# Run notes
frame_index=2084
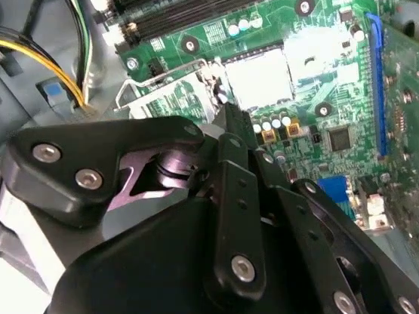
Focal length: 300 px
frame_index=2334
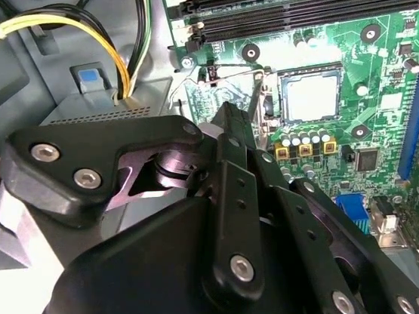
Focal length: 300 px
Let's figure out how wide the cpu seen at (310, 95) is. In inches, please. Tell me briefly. Something like 1.5 in.
